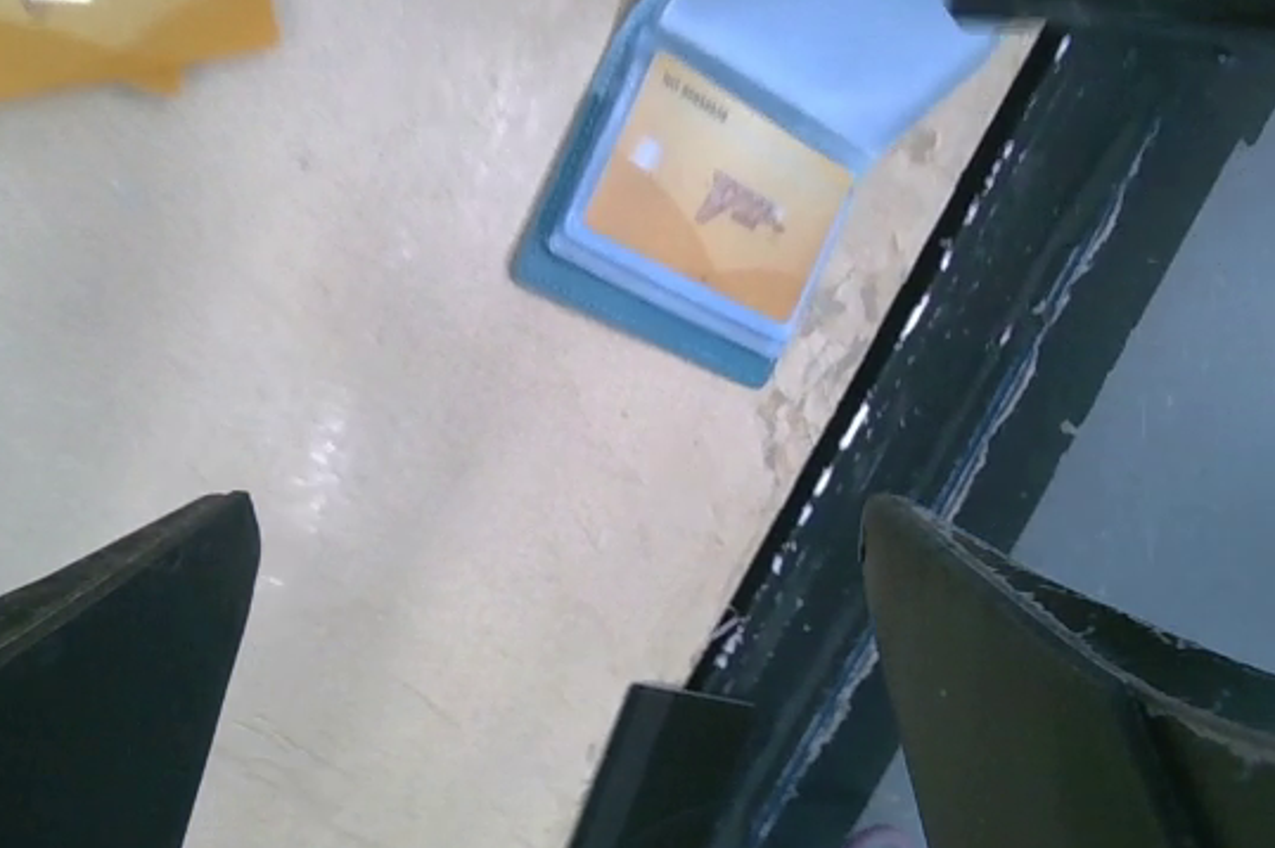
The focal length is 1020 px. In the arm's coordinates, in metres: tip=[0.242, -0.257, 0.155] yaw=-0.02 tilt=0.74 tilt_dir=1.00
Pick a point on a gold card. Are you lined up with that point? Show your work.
Gold card: at (721, 195)
Spot straight below the gripper: (344, 325)
Gap right in the picture: about 0.112 m
Gap up in the picture: about 0.032 m
Picture right, in the arm's axes = (cos(yaw), sin(yaw)) = (cos(-0.02), sin(-0.02)) = (1.000, -0.020)
Picture up, in the arm's axes = (-sin(yaw), cos(yaw)) = (0.020, 1.000)
Move = gap right * picture right + gap up * picture up = 0.112 * (1.000, -0.020) + 0.032 * (0.020, 1.000) = (0.113, 0.030) m
Goal = tip + move = (0.242, -0.257) + (0.113, 0.030) = (0.355, -0.227) m
Distance to move = sqrt(0.113^2 + 0.030^2) = 0.117 m
Lined up (within 0.02 m)? 0.117 >= 0.02, so no
